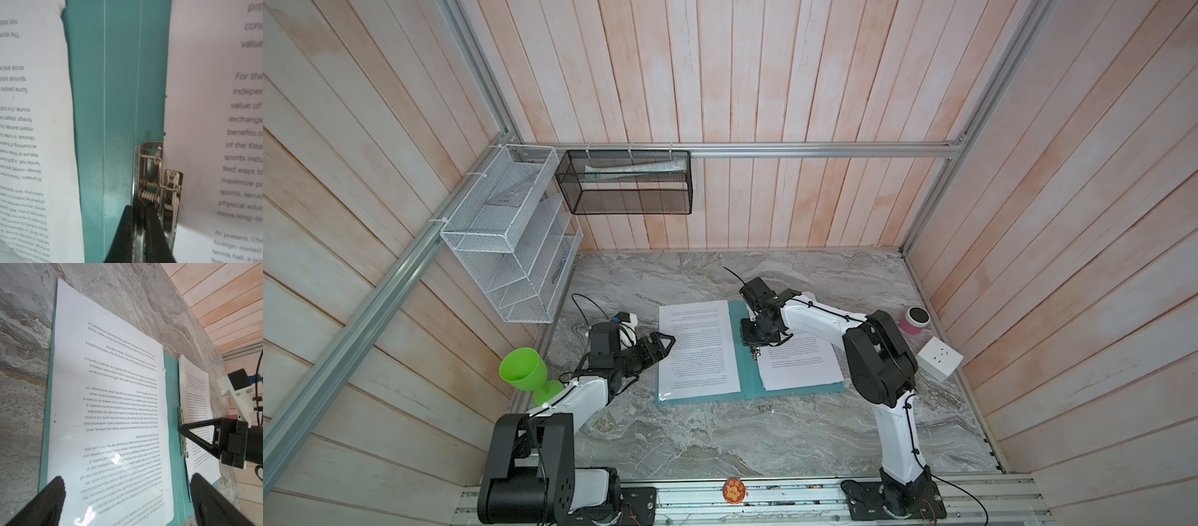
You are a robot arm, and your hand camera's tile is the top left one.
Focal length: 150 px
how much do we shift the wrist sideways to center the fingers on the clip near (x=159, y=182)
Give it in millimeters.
Right by 15 mm.
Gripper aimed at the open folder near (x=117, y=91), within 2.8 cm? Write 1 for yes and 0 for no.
0
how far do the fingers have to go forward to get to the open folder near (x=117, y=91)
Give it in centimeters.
Approx. 2.4 cm.
